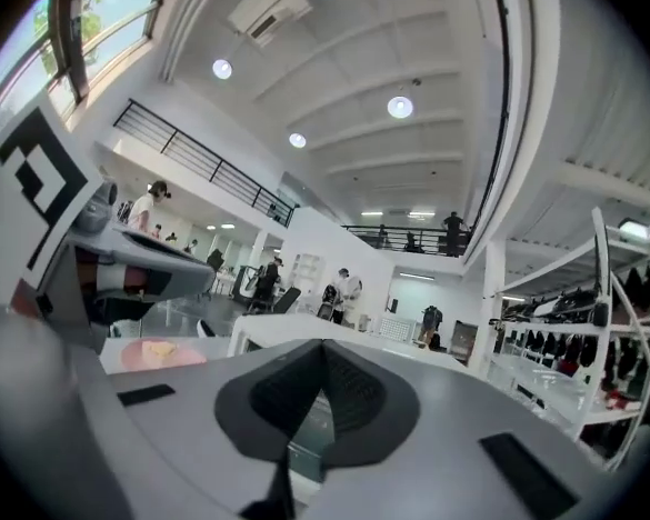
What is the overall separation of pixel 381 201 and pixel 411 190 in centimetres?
147.7

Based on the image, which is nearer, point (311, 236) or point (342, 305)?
point (342, 305)

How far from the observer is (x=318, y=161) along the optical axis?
237.87 inches

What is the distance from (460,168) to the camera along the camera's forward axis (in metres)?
4.066

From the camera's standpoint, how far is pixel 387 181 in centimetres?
587.1

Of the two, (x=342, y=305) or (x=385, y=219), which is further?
(x=385, y=219)

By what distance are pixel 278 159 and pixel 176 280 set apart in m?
6.623

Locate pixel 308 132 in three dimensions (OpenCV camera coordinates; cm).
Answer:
(-56.7, -432.9, 487.0)

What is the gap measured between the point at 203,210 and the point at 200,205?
320mm

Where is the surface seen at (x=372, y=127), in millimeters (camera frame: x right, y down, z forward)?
(1431, -3966, 4123)

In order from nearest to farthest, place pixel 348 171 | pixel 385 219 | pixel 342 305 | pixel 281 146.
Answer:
pixel 342 305
pixel 281 146
pixel 348 171
pixel 385 219

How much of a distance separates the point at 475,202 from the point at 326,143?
17.329ft

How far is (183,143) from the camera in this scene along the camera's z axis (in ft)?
10.208

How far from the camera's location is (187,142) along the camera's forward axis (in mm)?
3139

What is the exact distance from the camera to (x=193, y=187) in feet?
11.809

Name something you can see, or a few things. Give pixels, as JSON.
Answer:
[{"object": "plate", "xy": [155, 355]}]

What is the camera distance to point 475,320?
3744 mm

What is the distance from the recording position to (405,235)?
5.185 meters
